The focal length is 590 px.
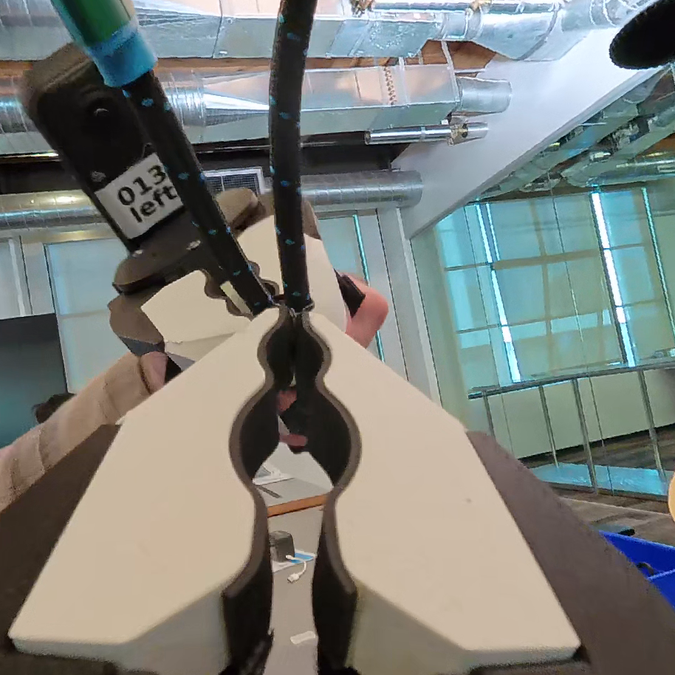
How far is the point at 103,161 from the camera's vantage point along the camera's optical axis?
0.810ft

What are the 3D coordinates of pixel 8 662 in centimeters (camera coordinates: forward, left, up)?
(5.7, 3.5, -3.4)

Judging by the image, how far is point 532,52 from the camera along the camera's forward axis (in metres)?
3.664

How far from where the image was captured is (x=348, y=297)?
0.243 metres

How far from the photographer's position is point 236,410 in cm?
9.6

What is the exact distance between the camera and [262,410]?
0.334ft

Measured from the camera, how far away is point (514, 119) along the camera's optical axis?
4288 mm

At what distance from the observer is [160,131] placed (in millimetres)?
111

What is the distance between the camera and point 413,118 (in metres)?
4.120

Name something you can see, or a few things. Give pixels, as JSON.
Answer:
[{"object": "blue bin", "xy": [673, 584]}]
